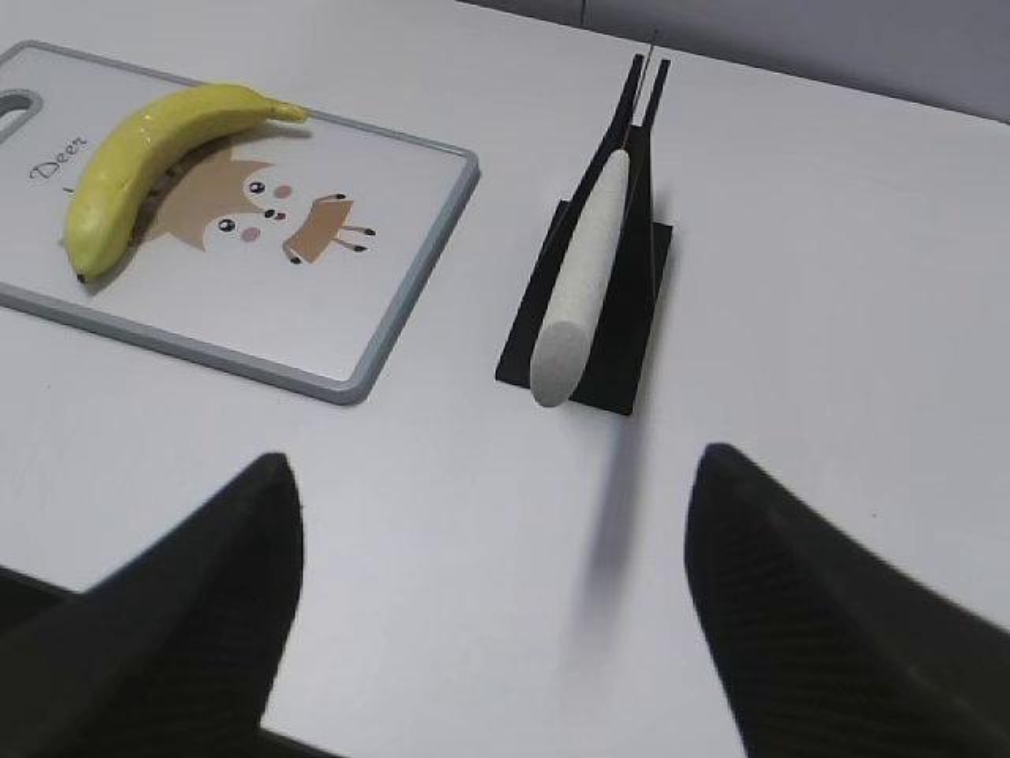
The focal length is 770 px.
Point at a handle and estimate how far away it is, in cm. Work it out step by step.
Location: (562, 346)
Endpoints: (560, 270), (607, 286)
Span in the image = √((607 - 560)² + (286 - 270)²) = 50 px
Physical span ≈ 1.8 cm
Distance from the camera = focal length · physical span / span in the image = 770 · 1.8 / 50 = 27.7 cm
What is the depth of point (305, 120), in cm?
52.2
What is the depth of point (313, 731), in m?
0.311
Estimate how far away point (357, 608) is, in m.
0.342
